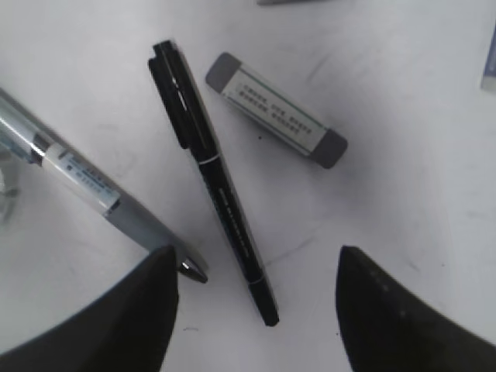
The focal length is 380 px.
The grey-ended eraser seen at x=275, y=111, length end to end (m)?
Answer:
0.066 m.
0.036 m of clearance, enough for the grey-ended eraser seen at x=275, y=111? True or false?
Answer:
True.
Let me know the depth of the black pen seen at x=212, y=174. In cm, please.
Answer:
16.2 cm.
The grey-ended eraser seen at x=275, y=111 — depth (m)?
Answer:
0.157 m.
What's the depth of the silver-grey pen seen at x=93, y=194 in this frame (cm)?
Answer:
16.4 cm.
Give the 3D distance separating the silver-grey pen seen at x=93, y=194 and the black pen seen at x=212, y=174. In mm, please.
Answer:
52 mm.
